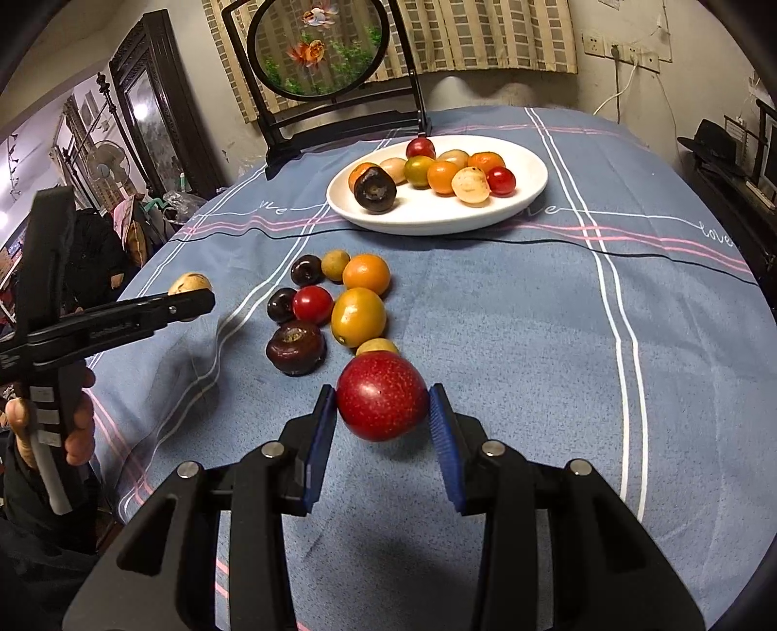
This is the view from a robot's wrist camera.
Estimate depth: the orange fruit at column 368, row 270. (in mm) -> 220mm
What's the distance to the white plate from the camera position in mm? -> 313mm
Can I get the width of the red fruit at column 381, row 393 in mm? -> 35mm
